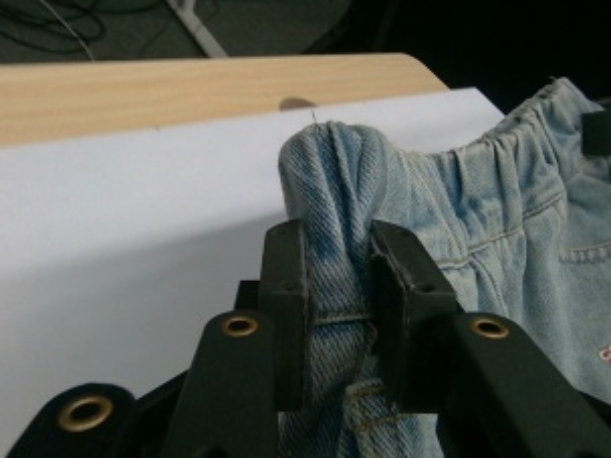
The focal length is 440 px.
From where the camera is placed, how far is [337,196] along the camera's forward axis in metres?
0.115

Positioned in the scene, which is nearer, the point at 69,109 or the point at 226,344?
the point at 226,344

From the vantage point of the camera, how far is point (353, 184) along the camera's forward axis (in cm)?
11.8

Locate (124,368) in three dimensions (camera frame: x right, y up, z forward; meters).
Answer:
(-0.079, -0.060, 0.187)

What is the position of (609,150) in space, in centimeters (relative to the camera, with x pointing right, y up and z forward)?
(16.4, 4.2, 23.7)

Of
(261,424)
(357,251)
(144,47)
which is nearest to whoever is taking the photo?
(261,424)

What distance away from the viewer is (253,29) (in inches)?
70.66

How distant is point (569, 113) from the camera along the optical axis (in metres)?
0.242

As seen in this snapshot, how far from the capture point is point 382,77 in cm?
50.1

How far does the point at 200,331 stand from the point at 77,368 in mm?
55

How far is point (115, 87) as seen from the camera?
32.2 cm

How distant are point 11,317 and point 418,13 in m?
1.398

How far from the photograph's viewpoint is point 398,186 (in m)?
0.146

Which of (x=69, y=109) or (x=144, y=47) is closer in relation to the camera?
(x=69, y=109)

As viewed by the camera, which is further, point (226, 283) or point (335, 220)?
point (226, 283)

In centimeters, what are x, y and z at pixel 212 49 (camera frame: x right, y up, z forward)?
(-33.1, 64.0, 154.6)

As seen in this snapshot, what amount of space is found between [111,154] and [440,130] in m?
0.306

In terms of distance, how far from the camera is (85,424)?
5.4 cm

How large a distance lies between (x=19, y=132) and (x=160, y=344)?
0.564 ft

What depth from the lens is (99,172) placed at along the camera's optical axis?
0.244 metres

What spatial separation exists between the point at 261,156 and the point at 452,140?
214mm

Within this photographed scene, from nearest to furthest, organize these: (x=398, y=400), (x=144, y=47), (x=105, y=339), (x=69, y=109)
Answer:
1. (x=398, y=400)
2. (x=105, y=339)
3. (x=69, y=109)
4. (x=144, y=47)
